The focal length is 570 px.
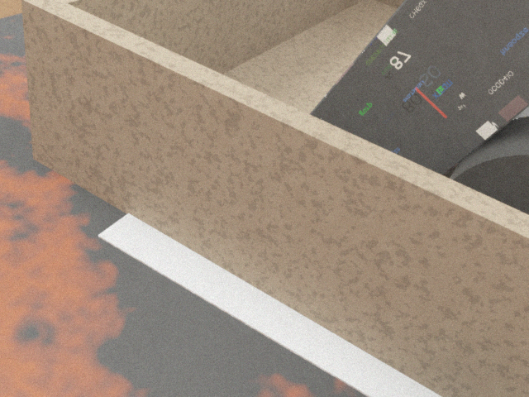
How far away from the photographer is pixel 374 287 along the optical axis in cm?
19.3

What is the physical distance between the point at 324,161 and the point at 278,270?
0.053m

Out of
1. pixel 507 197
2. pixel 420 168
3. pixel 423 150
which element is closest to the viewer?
pixel 420 168

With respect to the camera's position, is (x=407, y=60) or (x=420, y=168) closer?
(x=420, y=168)

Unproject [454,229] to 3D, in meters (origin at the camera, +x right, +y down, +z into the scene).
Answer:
(0.056, 0.009, 0.168)

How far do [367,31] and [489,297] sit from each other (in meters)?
0.342

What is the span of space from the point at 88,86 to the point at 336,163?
0.106 meters

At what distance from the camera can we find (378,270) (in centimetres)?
18.9

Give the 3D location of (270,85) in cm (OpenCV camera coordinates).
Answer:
(0.4, -7.2, 36.0)

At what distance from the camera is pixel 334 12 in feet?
1.583

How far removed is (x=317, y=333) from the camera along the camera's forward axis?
21.3 cm

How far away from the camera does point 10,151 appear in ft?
0.865

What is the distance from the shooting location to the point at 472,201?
16.6 cm

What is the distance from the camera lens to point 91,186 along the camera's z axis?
0.819 feet

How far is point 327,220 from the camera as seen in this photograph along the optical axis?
190mm

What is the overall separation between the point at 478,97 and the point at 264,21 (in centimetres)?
20.1

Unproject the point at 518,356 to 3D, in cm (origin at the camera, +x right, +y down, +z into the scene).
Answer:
(7.9, 4.9, 17.7)

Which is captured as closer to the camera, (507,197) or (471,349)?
(471,349)

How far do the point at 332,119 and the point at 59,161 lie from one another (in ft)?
0.403

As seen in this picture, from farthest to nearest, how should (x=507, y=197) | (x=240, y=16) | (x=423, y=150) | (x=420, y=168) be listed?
(x=240, y=16)
(x=423, y=150)
(x=507, y=197)
(x=420, y=168)

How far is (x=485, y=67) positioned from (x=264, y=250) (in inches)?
4.10

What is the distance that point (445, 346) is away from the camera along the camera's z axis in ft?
0.622

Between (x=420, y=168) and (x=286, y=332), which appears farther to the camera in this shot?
(x=286, y=332)
